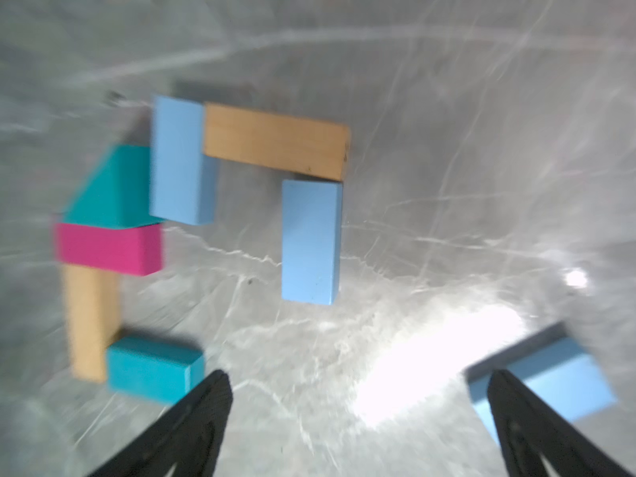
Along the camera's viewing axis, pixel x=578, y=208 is 115 millimeters out.
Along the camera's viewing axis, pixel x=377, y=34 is 127 millimeters out.
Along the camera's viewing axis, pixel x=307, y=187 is 134 millimeters out.
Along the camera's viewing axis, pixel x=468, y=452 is 151 millimeters out.
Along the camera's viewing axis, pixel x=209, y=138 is 144 millimeters out.
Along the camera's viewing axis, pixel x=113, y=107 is 173 millimeters out.
